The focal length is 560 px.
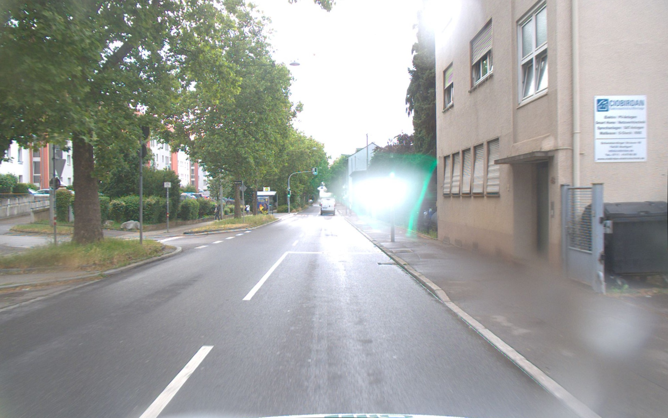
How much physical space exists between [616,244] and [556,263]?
1493mm

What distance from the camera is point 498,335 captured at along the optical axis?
674 cm

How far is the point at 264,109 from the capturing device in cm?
3891

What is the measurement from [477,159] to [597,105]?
6344mm

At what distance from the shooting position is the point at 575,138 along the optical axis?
1068 centimetres

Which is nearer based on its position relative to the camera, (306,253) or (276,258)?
(276,258)

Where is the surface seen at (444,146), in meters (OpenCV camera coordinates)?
(4.02, -2.17, 21.49)

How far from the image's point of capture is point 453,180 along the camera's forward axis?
2002cm

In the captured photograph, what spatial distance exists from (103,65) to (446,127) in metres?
11.8

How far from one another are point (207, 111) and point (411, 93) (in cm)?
1435

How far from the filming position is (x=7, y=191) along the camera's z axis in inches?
1879

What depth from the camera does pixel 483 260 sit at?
14.2 metres

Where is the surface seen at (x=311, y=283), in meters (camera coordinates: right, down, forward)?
(-0.56, 1.46, 11.11)

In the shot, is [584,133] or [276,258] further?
[276,258]

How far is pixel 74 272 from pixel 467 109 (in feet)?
39.6

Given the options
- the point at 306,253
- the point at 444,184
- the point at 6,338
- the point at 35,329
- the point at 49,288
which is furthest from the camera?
the point at 444,184

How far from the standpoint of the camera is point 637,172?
1075cm

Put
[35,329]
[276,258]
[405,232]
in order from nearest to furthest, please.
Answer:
[35,329] → [276,258] → [405,232]

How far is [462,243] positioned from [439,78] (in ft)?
22.6

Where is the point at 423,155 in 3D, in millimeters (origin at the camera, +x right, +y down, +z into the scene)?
(3888, -2217, 25945)

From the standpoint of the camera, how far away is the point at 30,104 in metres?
11.1

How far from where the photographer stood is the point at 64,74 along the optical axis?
11.1 metres

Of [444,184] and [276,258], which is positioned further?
[444,184]
